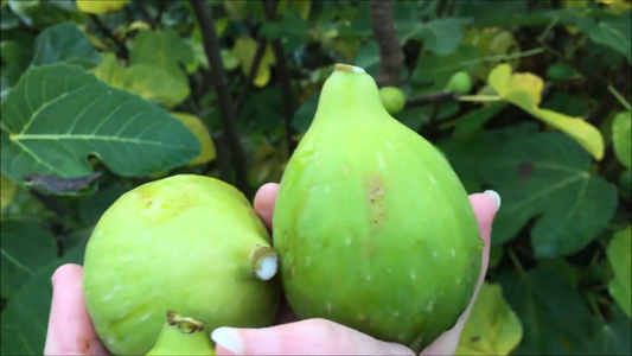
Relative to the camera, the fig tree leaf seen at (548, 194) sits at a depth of 71.0 centimeters.
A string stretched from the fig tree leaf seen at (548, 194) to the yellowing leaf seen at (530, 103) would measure 10.7 centimeters.
